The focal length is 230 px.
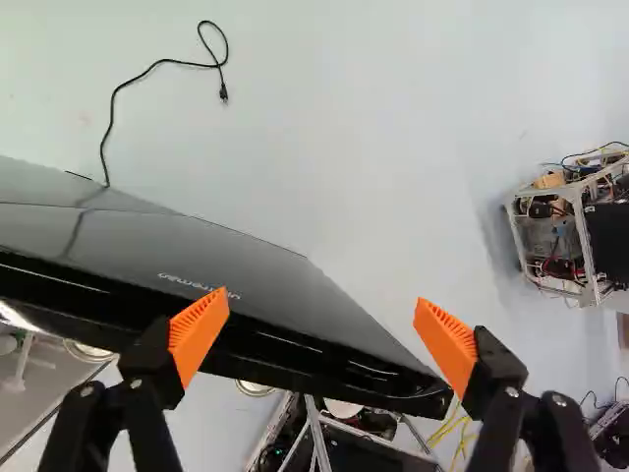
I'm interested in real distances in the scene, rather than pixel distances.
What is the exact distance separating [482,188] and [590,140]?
33.03 inches

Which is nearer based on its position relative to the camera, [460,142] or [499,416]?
[499,416]

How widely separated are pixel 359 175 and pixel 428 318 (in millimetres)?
936

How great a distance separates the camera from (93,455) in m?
0.085

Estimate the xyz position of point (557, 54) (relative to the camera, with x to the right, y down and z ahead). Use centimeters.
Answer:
(126.9, -104.3, 119.8)

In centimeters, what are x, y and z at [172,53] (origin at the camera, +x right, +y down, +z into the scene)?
(-54.1, -69.4, 82.3)

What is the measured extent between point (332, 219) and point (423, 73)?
0.783m

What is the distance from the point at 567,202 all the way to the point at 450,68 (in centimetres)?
78.9

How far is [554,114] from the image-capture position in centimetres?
123.1

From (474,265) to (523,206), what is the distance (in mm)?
350

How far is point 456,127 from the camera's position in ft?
3.635

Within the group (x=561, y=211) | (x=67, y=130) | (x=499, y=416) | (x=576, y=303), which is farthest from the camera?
(x=576, y=303)

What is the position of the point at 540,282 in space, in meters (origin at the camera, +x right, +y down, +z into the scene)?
(1.088, 0.179, 1.162)

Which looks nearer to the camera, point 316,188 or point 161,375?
point 161,375

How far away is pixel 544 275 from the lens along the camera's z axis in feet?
3.679

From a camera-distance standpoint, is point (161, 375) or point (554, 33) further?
point (554, 33)

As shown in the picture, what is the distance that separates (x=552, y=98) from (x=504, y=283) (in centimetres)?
103.2

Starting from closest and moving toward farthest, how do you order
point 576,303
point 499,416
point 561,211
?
point 499,416, point 561,211, point 576,303

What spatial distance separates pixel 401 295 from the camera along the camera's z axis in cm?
111.6

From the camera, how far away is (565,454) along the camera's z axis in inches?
3.05

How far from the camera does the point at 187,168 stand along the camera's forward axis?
0.870 meters

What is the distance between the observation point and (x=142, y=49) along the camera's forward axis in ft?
2.626

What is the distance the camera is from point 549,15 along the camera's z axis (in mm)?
1163
